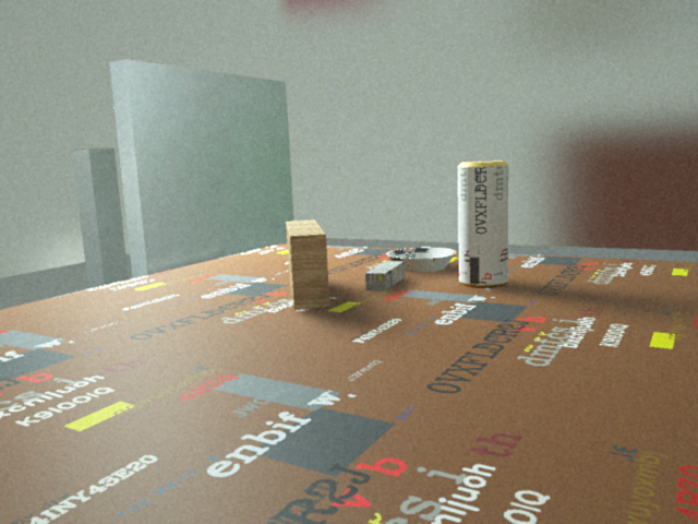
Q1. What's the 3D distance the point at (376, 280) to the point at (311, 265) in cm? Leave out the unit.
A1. 9.9

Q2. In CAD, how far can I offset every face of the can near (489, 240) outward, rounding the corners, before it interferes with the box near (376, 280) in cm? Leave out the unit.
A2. 7.0

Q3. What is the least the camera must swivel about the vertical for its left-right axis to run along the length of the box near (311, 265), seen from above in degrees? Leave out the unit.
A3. 83

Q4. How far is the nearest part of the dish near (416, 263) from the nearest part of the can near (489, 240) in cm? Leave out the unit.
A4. 5.5

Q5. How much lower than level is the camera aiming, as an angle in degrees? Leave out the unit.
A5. 10

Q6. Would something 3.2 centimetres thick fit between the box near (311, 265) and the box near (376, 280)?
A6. yes

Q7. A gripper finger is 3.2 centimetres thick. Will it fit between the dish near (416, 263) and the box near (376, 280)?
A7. no

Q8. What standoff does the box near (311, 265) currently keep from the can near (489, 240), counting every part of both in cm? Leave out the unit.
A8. 15.1

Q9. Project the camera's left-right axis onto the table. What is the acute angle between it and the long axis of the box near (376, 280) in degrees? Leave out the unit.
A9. 69

